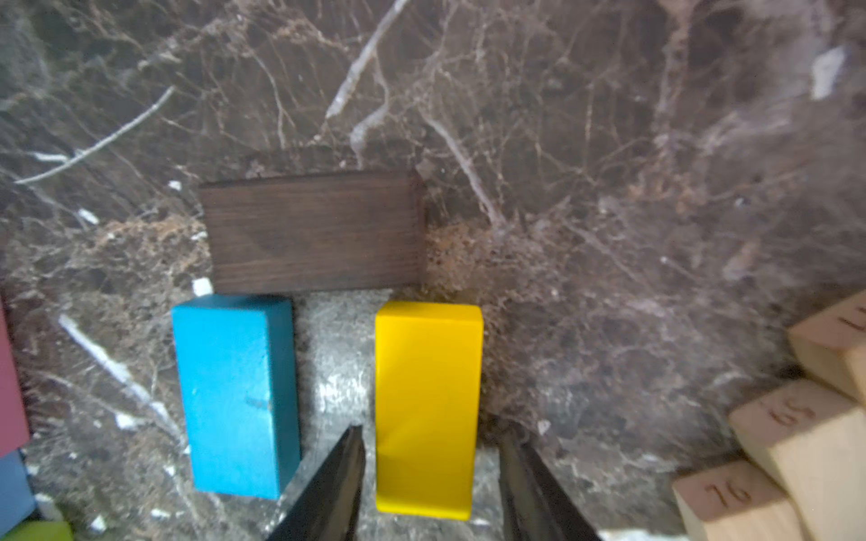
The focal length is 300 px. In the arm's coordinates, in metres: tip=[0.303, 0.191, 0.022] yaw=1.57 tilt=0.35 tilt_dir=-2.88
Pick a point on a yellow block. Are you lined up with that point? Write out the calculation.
Yellow block: pixel (429, 375)
Where the gripper would land: (431, 444)
Gap right in the picture ~ 0.000 m
Gap up in the picture ~ 0.025 m
Picture right, in the arm's axes = (cos(yaw), sin(yaw)) = (cos(1.57), sin(1.57)) = (0.001, 1.000)
Picture up, in the arm's axes = (-sin(yaw), cos(yaw)) = (-1.000, 0.001)
Move = gap right * picture right + gap up * picture up = 0.000 * (0.001, 1.000) + 0.025 * (-1.000, 0.001) = (-0.025, 0.000) m
Goal = tip + move = (0.303, 0.191) + (-0.025, 0.000) = (0.278, 0.191) m
Distance to move = sqrt((-0.025)**2 + 0.000**2) = 0.025 m
Lined up (within 0.02 m)? 0.025 >= 0.02, so no
